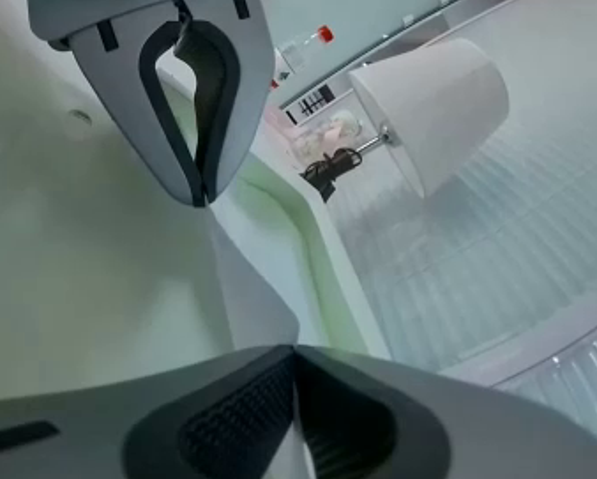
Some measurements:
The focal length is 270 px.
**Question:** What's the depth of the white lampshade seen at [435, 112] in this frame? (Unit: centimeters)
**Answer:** 26.7 centimeters

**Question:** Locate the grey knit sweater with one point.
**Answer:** Not in view

